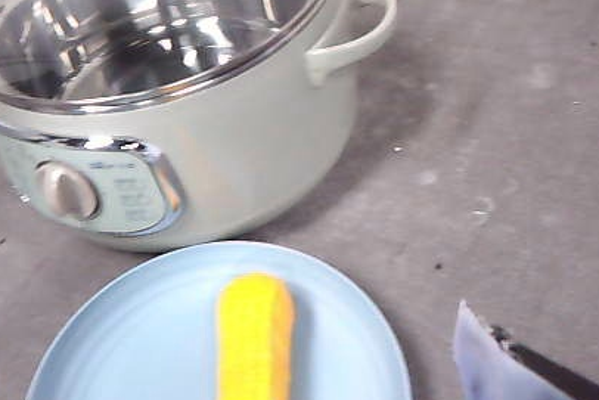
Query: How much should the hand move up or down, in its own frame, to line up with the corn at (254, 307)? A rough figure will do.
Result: down: 4 inches
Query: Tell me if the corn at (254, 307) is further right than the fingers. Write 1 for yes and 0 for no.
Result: 1
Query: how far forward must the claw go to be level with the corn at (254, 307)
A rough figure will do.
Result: 8 inches
